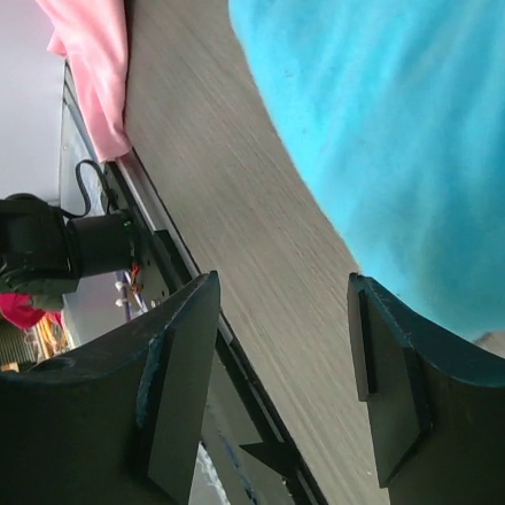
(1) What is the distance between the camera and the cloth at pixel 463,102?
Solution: About 132 mm
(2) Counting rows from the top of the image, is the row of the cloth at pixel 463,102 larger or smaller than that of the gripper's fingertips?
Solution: Smaller
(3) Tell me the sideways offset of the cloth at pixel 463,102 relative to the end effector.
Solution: Right 53 mm
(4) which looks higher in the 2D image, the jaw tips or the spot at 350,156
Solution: The spot at 350,156
